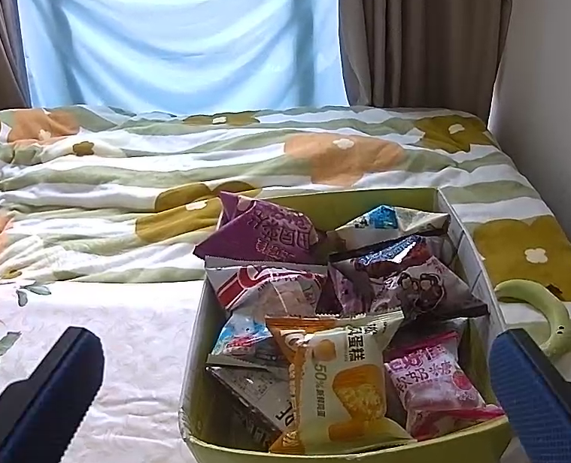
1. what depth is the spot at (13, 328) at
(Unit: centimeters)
Approximately 51.5 centimeters.
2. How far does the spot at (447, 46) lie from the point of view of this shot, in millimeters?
Approximately 1342 millimeters.
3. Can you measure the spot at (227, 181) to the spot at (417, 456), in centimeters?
Approximately 85.8 centimeters.
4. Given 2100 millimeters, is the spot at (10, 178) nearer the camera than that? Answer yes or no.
Yes.
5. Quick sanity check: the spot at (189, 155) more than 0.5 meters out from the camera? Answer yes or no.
Yes.
